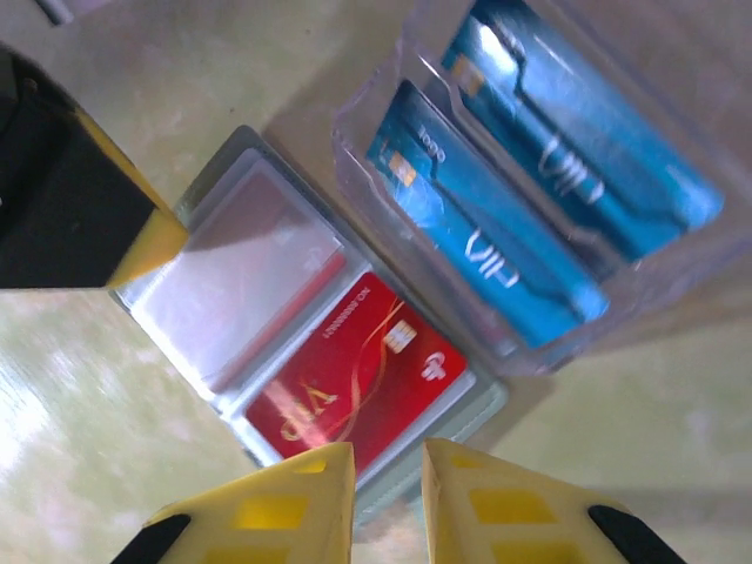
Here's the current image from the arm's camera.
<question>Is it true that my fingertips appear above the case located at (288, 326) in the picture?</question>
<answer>No.</answer>
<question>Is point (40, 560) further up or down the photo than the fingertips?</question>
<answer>In the photo, point (40, 560) appears further down.</answer>
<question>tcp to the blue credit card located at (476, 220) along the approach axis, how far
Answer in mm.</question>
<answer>About 72 mm.</answer>
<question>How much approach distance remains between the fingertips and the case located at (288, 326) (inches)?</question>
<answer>3.8 in more.</answer>
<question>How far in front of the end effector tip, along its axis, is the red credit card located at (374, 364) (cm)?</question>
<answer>Roughly 8.2 cm.</answer>
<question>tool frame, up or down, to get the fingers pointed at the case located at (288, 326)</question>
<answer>Shift down.</answer>
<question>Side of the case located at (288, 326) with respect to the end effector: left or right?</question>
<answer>Easy: left.</answer>
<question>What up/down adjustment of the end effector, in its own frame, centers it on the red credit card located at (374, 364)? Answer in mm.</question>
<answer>It's 34 mm down in the gripper's frame.</answer>
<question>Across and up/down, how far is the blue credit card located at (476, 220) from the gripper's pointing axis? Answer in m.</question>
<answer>Shift 0.029 m right and 0.029 m up.</answer>
